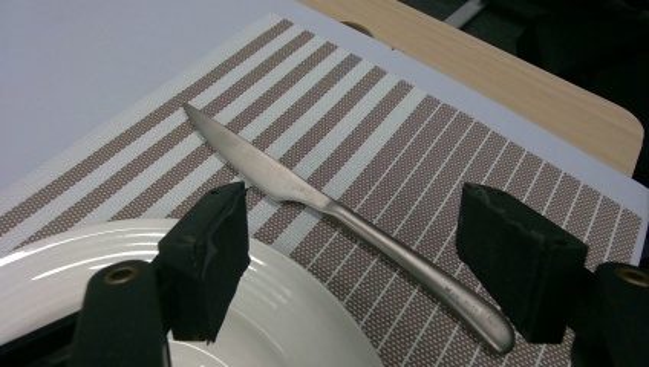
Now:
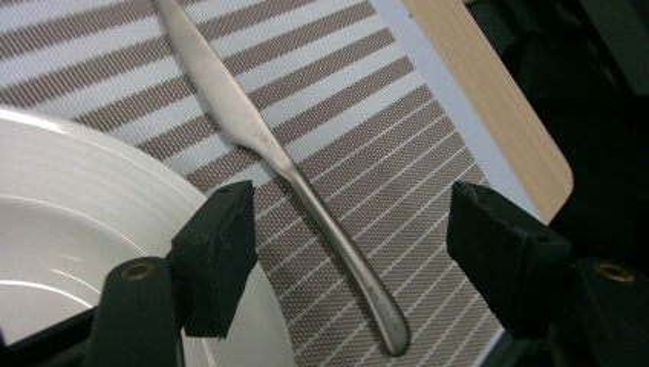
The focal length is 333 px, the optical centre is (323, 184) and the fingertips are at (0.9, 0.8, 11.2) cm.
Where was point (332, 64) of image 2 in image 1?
[340, 111]
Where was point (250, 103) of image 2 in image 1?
[281, 165]
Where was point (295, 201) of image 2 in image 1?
[346, 232]
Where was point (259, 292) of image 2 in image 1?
[323, 314]
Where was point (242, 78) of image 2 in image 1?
[270, 150]
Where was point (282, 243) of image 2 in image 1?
[347, 272]
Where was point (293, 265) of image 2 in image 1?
[363, 289]
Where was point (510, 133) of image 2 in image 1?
[539, 105]
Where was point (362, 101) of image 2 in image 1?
[376, 130]
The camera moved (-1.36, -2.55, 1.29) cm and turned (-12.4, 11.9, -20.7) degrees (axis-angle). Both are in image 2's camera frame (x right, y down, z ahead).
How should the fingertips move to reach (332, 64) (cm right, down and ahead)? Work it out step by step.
Match in image 1: (340, 111)
Lens distortion: small
Corrected for the turn = (340, 111) rotated by (12.4, -11.9, 20.7) degrees = (311, 30)
Disparity in y = 30 − 64 = -34 px
Pixels from centre = 30 − 184 = -154 px
Depth = (focal length × move down − pixels from centre × move ahead) / disparity = (333 × (-2.55) − (-154) × 1.29) / (-34) = (-849.15 − (-198.66)) / (-34) = -650.49 / (-34) = 19.1 cm
Right of the camera = (x − centre x) × depth / focal length = (332 − 323) × 19.1 / 333 = 0.5 cm
Down from the camera = (y − centre y) × depth / focal length = (64 − 184) × 19.1 / 333 = -6.9 cm
From the fingertips = (right, down, depth) − fingertips = (0.5, -6.9, 19.1) − (0.9, 0.8, 11.2) = (-0.4, -7.7, 7.9) cm
Would closing now pinch that exact spot? no
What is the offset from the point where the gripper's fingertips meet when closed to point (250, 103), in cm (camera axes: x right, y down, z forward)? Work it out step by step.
Match in image 1: (281, 165)
Lens distortion: small
Corrected for the turn = (281, 165) rotated by (12.4, -11.9, 20.7) degrees = (230, 61)
Disparity in y = 61 − 103 = -42 px
Pixels from centre = 61 − 184 = -123 px
Depth = (focal length × move down − pixels from centre × move ahead) / disparity = (333 × (-2.55) − (-123) × 1.29) / (-42) = (-849.15 − (-158.67)) / (-42) = -690.48 / (-42) = 16.4 cm
Right of the camera = (x − centre x) × depth / focal length = (250 − 323) × 16.4 / 333 = -3.6 cm
Down from the camera = (y − centre y) × depth / focal length = (103 − 184) × 16.4 / 333 = -4.0 cm
From the fingertips = (right, down, depth) − fingertips = (-3.6, -4.0, 16.4) − (0.9, 0.8, 11.2) = (-4.5, -4.8, 5.2) cm
Would closing now pinch that exact spot? no
